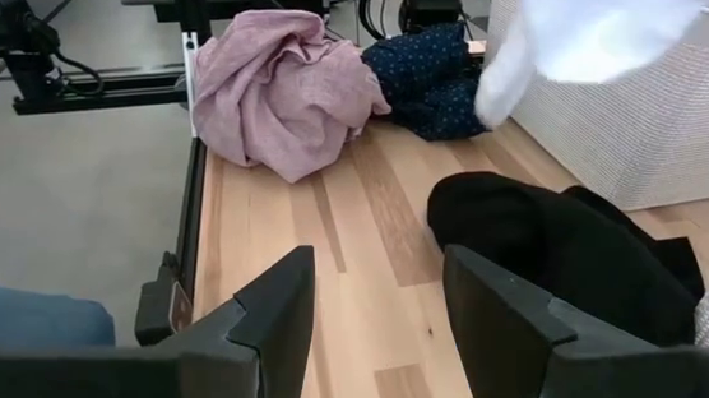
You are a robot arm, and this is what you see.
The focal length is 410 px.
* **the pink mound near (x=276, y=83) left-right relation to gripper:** left
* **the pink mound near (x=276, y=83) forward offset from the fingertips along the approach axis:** 39 cm
